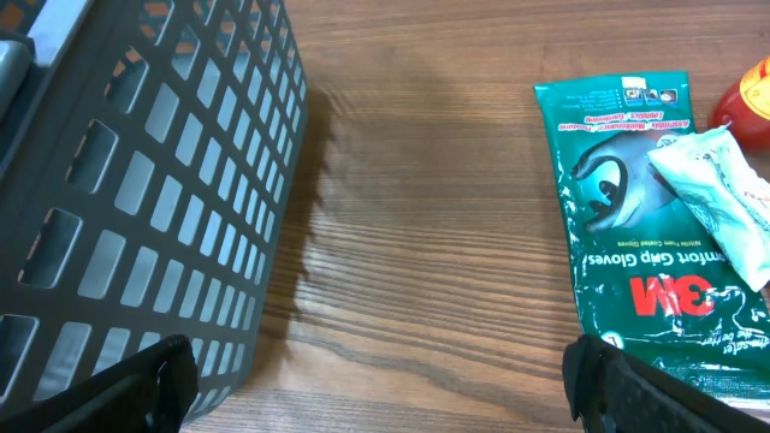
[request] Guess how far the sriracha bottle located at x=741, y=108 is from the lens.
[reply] 32.3 cm
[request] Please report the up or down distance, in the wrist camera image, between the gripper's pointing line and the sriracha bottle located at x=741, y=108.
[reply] up 1.1 cm
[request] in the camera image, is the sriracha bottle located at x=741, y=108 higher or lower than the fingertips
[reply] higher
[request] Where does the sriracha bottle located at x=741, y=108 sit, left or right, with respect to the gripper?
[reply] right
